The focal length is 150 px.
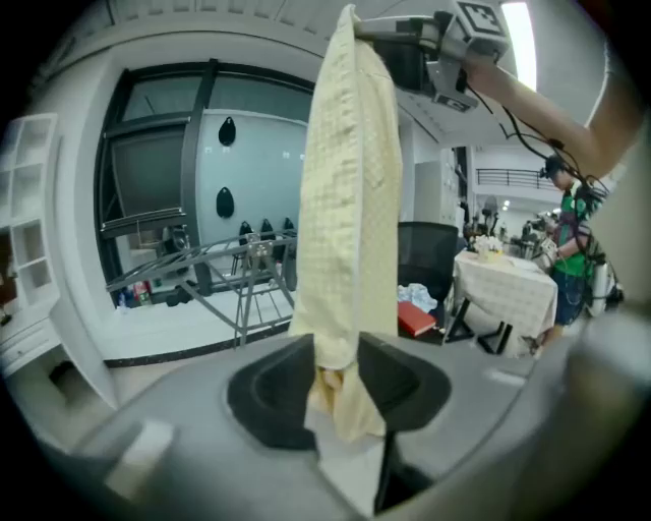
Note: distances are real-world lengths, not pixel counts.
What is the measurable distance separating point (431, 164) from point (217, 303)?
287.7 centimetres

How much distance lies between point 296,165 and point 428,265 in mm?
1458

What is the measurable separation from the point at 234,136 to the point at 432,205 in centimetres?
237.0

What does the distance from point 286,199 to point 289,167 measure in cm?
32.6

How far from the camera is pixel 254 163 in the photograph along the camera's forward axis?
3.803 ft

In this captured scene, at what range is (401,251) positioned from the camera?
106.2cm

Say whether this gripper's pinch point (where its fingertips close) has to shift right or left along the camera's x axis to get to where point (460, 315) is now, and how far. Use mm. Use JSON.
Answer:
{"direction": "right", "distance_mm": 987}

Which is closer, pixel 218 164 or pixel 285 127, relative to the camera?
pixel 218 164

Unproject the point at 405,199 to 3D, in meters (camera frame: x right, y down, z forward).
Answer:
(1.095, -0.858, 2.146)

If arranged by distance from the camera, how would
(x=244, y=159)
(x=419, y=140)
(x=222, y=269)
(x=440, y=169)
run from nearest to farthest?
1. (x=244, y=159)
2. (x=222, y=269)
3. (x=440, y=169)
4. (x=419, y=140)

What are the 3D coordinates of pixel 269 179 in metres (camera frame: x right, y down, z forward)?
(-0.590, -0.704, 1.266)

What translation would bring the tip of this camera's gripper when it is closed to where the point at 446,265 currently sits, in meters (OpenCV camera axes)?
(0.712, 0.004, 0.746)

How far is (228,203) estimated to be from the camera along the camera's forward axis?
1103 millimetres

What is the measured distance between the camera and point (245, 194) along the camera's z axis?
3.888 feet

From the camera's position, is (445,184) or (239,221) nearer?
(239,221)

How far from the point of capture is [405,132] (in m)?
1.897

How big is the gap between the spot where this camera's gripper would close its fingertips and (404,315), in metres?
0.784

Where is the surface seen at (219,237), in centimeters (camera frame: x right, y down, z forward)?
(-97.4, -15.9, 113.2)

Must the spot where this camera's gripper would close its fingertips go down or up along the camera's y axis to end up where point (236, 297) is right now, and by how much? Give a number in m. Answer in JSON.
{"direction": "down", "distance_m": 0.294}

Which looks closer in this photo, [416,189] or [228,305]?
[228,305]

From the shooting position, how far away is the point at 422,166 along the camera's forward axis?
5.969ft

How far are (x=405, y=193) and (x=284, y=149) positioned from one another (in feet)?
5.868

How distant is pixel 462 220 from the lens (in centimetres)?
237.7

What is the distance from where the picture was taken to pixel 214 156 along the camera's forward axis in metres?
0.952

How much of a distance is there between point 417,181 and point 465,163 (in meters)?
5.819

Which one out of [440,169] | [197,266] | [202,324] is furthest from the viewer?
[440,169]

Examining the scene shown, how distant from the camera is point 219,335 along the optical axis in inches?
37.06
